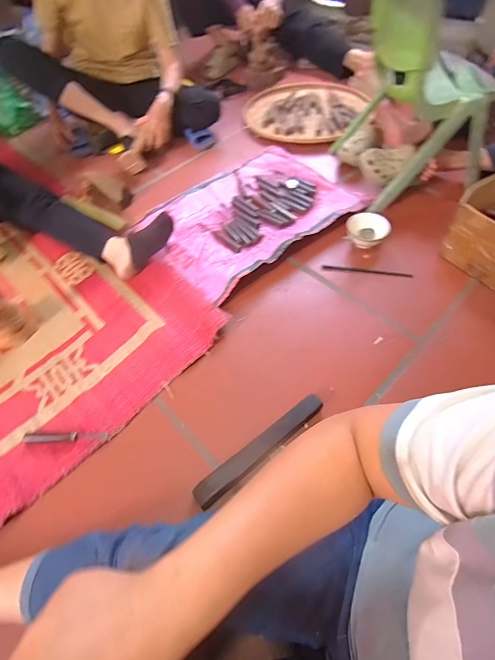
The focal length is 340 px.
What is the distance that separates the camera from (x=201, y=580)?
22.4 cm

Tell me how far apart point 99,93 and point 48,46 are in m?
0.21

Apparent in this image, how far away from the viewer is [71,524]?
66.7 centimetres

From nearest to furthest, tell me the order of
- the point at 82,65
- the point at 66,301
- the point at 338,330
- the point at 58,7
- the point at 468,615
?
1. the point at 468,615
2. the point at 338,330
3. the point at 66,301
4. the point at 58,7
5. the point at 82,65

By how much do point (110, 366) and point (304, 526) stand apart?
670 millimetres

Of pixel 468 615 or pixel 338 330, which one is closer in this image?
pixel 468 615

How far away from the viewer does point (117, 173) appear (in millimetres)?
1217

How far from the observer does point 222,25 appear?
5.254 feet

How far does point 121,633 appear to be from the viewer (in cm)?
19.9

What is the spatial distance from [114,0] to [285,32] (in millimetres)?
782

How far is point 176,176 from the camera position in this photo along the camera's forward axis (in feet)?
4.36

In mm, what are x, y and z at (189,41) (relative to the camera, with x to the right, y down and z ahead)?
(-255, -1264, 1513)

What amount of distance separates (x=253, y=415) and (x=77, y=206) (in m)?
0.88

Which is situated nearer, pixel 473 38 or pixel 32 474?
pixel 32 474

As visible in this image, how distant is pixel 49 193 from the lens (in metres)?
1.05

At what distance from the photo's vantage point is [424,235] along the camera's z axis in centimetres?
95.6

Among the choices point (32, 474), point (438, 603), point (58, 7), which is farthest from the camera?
point (58, 7)

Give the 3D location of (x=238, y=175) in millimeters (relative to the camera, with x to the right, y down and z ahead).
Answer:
(-30, -525, 1171)

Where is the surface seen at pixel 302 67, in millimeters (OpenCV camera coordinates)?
(255, -1209, 1588)

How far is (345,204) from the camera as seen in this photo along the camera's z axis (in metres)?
1.00

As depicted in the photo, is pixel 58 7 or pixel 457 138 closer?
pixel 457 138

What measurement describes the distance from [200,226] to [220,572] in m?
0.95

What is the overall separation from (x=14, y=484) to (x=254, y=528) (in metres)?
0.65
